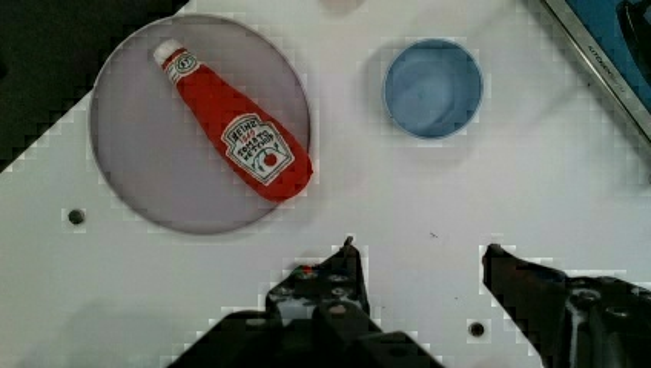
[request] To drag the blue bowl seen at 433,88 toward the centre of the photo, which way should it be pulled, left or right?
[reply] left
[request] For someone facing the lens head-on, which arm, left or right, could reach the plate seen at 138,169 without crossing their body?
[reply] right
